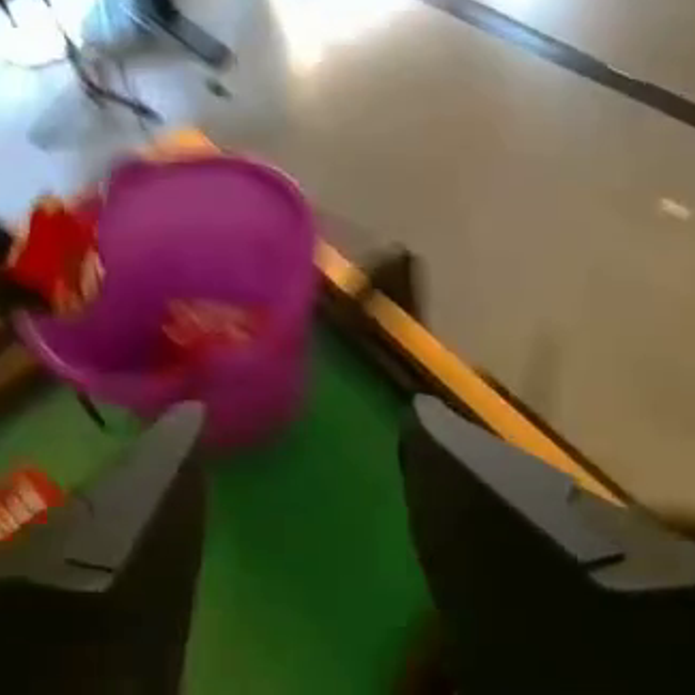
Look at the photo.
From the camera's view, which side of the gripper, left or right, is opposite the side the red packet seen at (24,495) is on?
right
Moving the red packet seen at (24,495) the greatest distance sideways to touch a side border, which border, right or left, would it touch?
right
